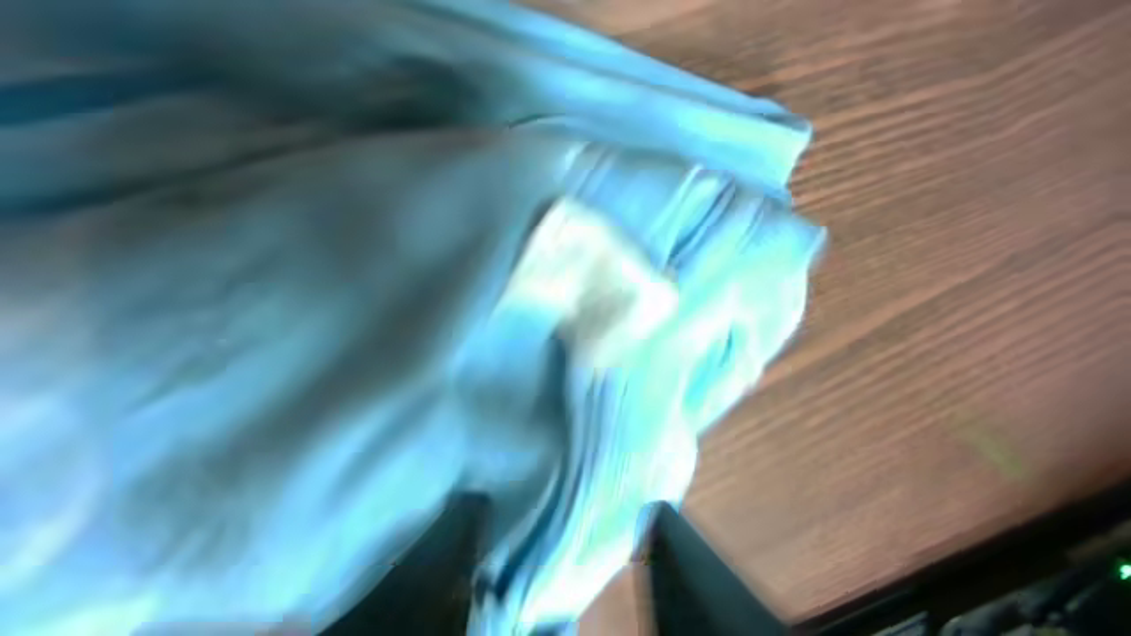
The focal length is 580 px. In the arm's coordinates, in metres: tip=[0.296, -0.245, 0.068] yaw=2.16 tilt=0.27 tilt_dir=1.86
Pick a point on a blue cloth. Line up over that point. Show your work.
Blue cloth: pixel (280, 377)
Going straight down, the gripper lands at: (518, 384)
Gap right in the picture ≈ -0.048 m
Gap up in the picture ≈ 0.009 m
Picture right, in the arm's axes = (cos(yaw), sin(yaw)) = (cos(2.16), sin(2.16)) = (-0.556, 0.831)
Picture up, in the arm's axes = (-sin(yaw), cos(yaw)) = (-0.831, -0.556)
Move = gap right * picture right + gap up * picture up = -0.048 * (-0.556, 0.831) + 0.009 * (-0.831, -0.556) = (0.019, -0.045) m
Target = tip + move = (0.296, -0.245) + (0.019, -0.045) = (0.315, -0.290) m
Distance to move = sqrt(0.019^2 + (-0.045)^2) = 0.049 m
Lined up before moving (within 0.02 m)? 0.049 >= 0.02, so no
